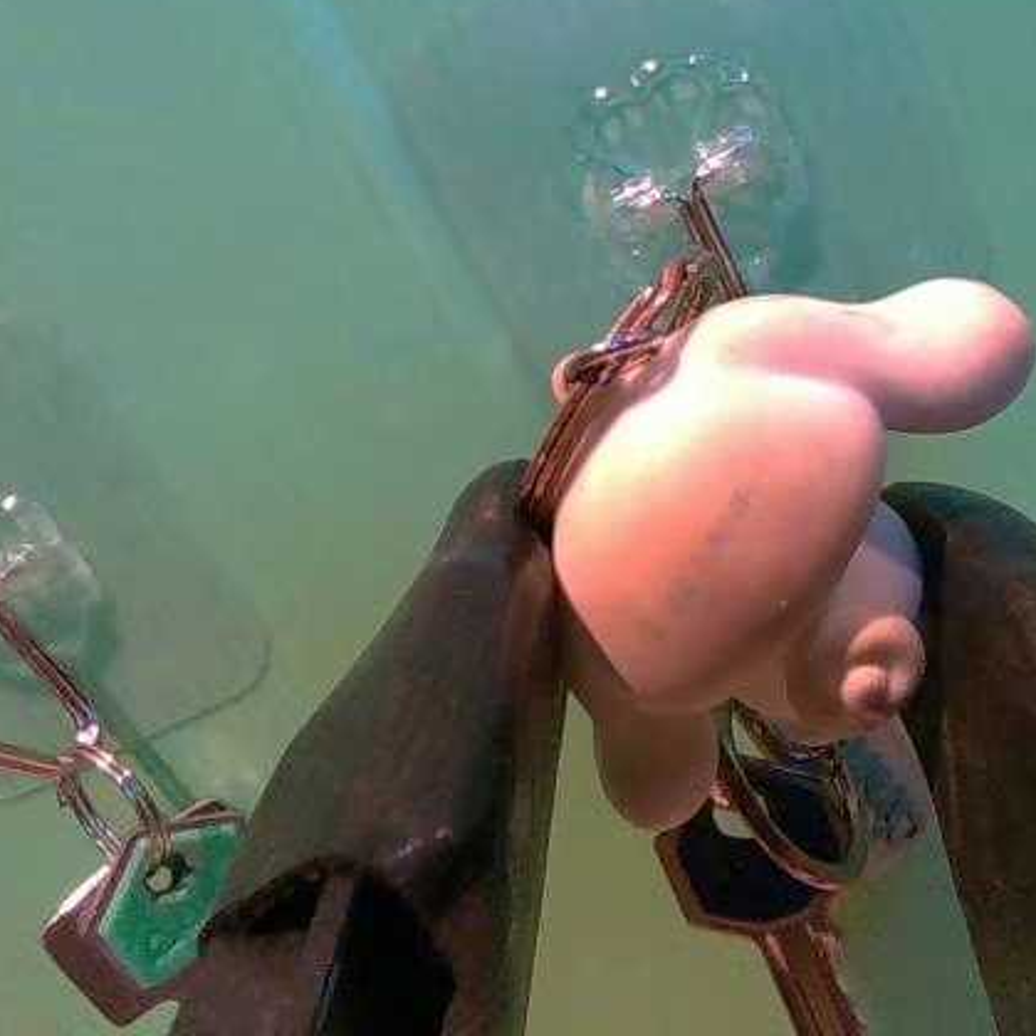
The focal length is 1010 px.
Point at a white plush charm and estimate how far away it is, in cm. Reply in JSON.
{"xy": [735, 564], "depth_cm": 7.4}
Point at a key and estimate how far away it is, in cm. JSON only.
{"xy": [124, 930], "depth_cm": 13.6}
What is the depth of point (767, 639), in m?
0.077
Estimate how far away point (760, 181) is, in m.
0.118
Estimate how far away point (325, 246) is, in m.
0.120
